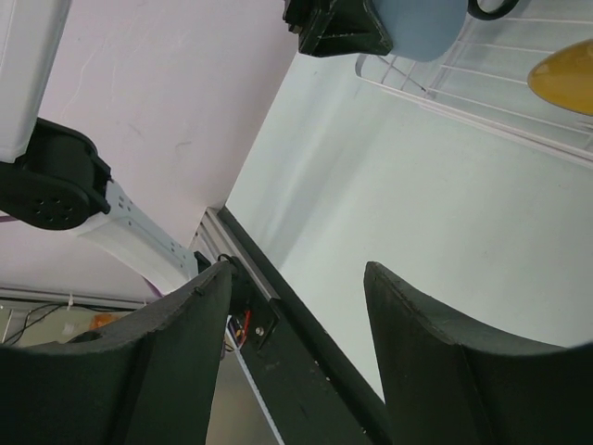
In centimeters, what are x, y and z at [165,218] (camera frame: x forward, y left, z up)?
(85.0, 30.7, 0.7)

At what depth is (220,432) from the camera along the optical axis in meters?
0.61

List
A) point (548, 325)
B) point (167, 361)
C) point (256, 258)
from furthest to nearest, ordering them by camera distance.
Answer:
point (256, 258), point (548, 325), point (167, 361)

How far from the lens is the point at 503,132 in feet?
1.20

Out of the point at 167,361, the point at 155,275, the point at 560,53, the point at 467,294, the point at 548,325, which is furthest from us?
the point at 155,275

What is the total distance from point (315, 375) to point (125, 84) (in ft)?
2.02

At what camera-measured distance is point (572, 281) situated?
294 millimetres

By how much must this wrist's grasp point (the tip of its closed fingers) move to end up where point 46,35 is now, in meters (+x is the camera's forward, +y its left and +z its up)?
(0.104, 0.173, 0.146)

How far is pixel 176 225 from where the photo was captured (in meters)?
0.87

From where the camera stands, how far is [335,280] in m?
0.50

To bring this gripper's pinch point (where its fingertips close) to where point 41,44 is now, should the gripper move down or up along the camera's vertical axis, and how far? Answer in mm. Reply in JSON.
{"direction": "up", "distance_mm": 141}

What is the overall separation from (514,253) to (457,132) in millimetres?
156

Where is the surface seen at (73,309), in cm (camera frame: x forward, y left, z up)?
(82.5, 50.9, -20.1)

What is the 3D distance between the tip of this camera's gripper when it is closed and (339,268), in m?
0.36

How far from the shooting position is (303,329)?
534 mm

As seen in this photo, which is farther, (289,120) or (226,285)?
(289,120)

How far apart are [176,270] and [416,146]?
0.35m

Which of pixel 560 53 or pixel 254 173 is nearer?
pixel 560 53

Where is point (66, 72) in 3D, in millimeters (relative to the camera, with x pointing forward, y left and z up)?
(638, 406, 261)

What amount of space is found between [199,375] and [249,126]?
2.595 ft

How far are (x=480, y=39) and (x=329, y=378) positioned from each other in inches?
17.77

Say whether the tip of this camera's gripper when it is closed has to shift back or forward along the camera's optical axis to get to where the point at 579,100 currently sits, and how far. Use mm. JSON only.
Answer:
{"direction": "forward", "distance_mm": 68}

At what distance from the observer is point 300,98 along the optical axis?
69.2 cm

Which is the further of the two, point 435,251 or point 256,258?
point 256,258

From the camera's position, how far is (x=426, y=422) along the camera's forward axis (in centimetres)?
7.6

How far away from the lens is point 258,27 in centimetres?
75.4

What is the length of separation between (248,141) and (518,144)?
612 millimetres
